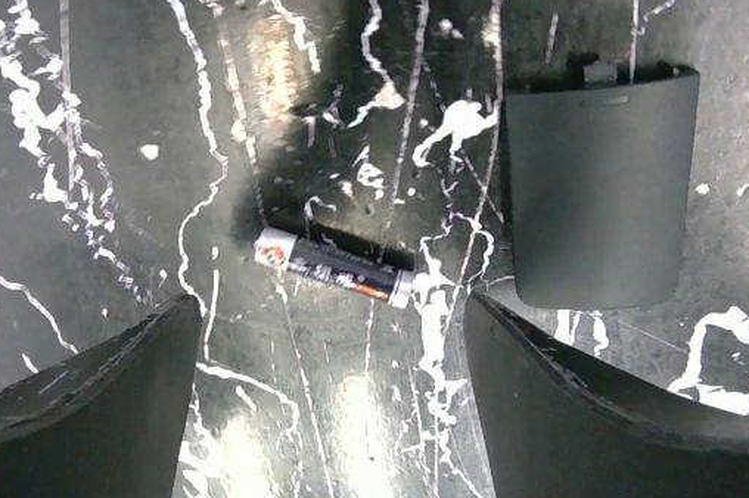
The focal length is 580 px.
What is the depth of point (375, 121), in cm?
13.9
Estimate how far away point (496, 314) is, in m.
0.12
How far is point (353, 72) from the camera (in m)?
0.14
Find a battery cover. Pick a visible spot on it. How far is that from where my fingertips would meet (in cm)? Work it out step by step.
Where the fingertips would meet: at (333, 311), depth ≈ 14.9 cm
Battery cover: at (599, 184), depth ≈ 13.2 cm
Forward = object depth − fingertip depth = 13.2 − 14.9 = -1.7 cm
Right of the fingertips ≈ 6.1 cm
Down from the fingertips ≈ -3.1 cm
Distance = √(forward² + right² + down²) = √((-1.7)² + 6.1² + (-3.1)²) = 7.1 cm
